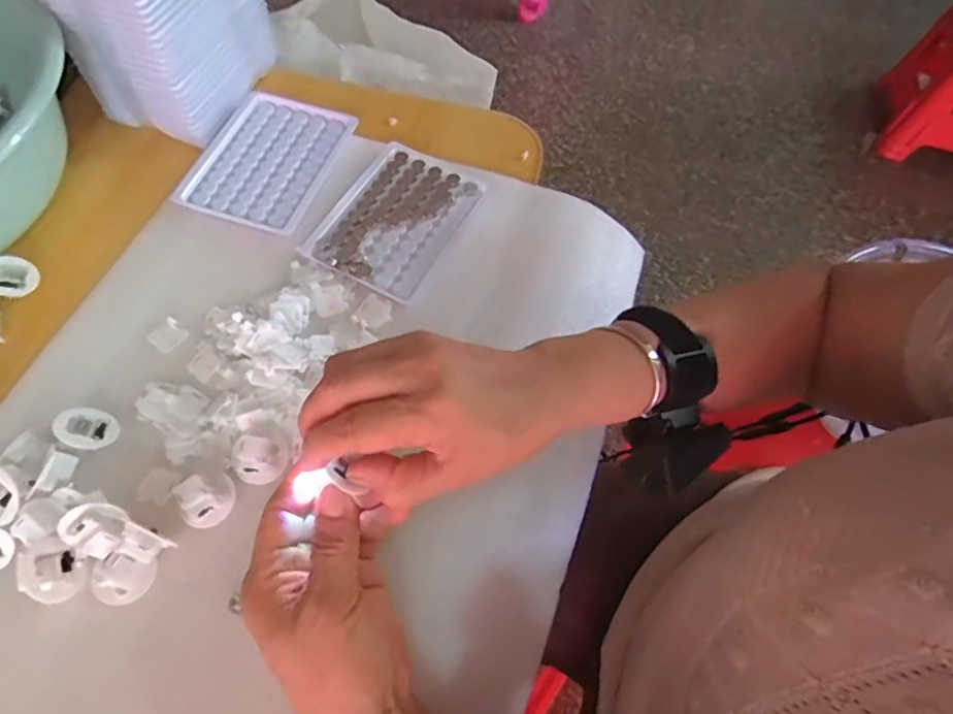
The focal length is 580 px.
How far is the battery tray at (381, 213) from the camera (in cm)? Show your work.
Opposite edges: (436, 159), (352, 279)
Physical size ≈ 11.1 cm
Size in pixels = √((436 − 352)² + (279 − 159)²) = 146 px
Depth = focal length × physical size / size in pixels = 580 × 11.1 / 146 = 44.1 cm
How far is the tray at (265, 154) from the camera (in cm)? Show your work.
Opposite edges: (173, 199), (356, 121)
Physical size ≈ 15.9 cm
Size in pixels = √((356 − 173)² + (199 − 121)²) = 199 px
Depth = focal length × physical size / size in pixels = 580 × 15.9 / 199 = 46.3 cm
